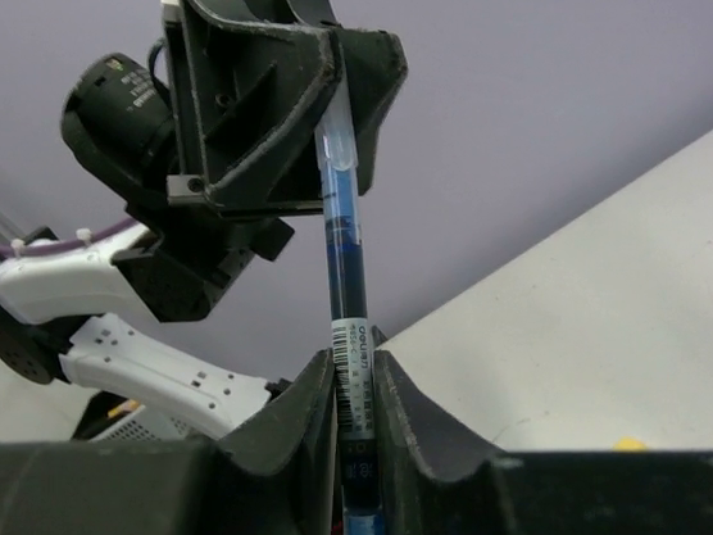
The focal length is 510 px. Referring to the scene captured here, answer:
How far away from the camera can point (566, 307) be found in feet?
1.796

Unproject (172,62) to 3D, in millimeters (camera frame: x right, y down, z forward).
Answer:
(-78, -87, 214)

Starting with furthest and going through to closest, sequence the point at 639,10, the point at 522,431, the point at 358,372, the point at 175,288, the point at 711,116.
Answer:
the point at 711,116 > the point at 639,10 > the point at 522,431 > the point at 175,288 > the point at 358,372

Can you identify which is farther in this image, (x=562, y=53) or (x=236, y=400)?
(x=562, y=53)

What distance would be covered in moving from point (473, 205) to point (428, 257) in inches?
3.76

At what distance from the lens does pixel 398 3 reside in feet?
1.933

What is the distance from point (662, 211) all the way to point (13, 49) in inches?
29.88

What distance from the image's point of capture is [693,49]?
0.622 meters

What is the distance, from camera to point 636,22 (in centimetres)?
60.7

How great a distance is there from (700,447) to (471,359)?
10.14 inches

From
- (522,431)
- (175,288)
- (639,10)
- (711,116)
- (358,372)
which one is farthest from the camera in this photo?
(711,116)

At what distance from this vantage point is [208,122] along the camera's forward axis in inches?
7.26

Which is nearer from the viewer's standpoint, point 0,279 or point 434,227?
point 0,279

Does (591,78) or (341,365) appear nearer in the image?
(341,365)

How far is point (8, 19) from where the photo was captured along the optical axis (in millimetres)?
561

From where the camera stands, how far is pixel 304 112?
0.137 meters

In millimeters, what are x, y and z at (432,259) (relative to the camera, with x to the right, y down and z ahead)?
(110, -11, 728)

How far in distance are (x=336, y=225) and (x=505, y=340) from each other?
1.560ft

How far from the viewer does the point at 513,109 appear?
2.115 ft

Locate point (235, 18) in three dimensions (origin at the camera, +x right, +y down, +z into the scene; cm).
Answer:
(-4.2, -8.7, 17.7)

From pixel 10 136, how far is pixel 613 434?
726 millimetres

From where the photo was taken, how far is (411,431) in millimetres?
84

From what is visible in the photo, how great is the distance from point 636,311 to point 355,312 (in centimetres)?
44.4
